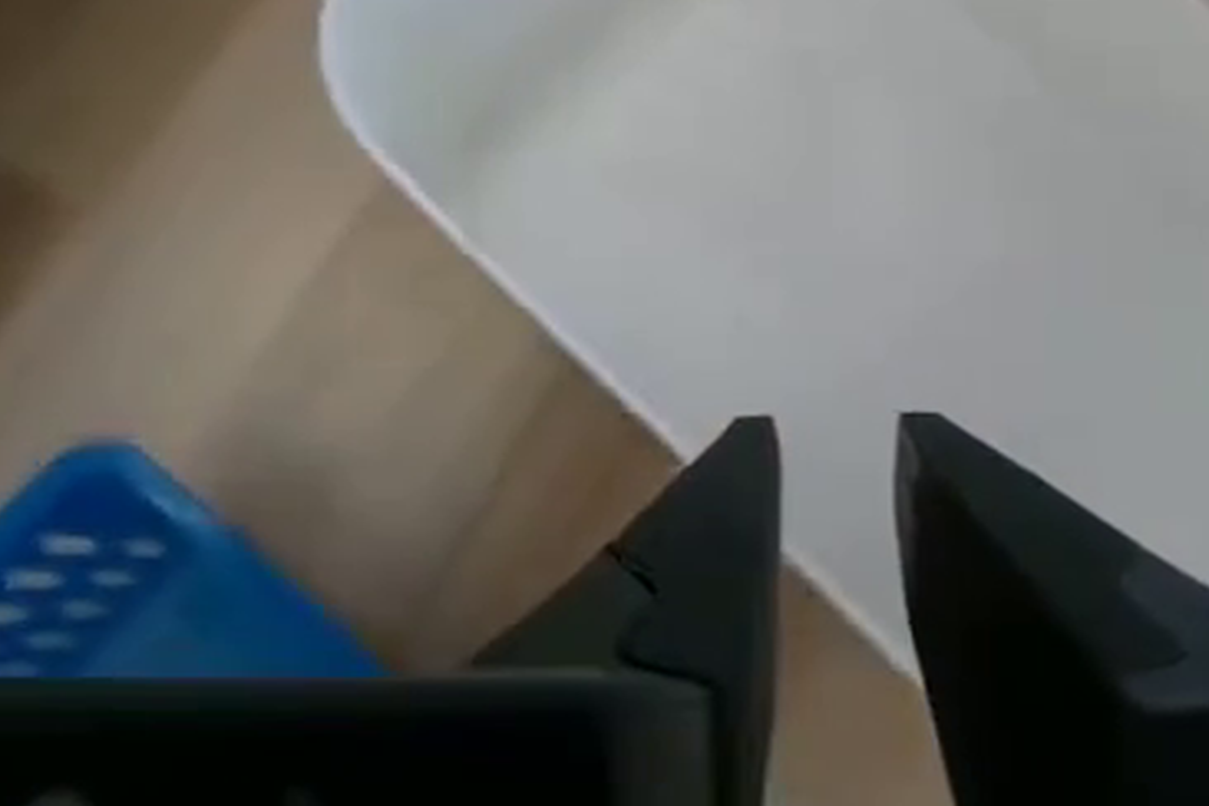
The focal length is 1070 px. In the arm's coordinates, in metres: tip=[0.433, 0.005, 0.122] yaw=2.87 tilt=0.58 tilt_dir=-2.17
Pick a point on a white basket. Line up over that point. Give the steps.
White basket: pixel (995, 269)
Where the gripper would land: (666, 480)
Gap right in the picture ≈ 0.076 m
Gap up in the picture ≈ 0.048 m
Picture right, in the arm's axes = (cos(yaw), sin(yaw)) = (cos(2.87), sin(2.87)) = (-0.963, 0.268)
Picture up, in the arm's axes = (-sin(yaw), cos(yaw)) = (-0.268, -0.963)
Move = gap right × picture right + gap up × picture up = 0.076 × (-0.963, 0.268) + 0.048 × (-0.268, -0.963) = (-0.086, -0.026) m
Target = tip + move = (0.433, 0.005) + (-0.086, -0.026) = (0.347, -0.021) m
Distance to move = √((-0.086)² + (-0.026)²) = 0.090 m
Already lined up (within 0.02 m)? 0.090 ≥ 0.02, so no
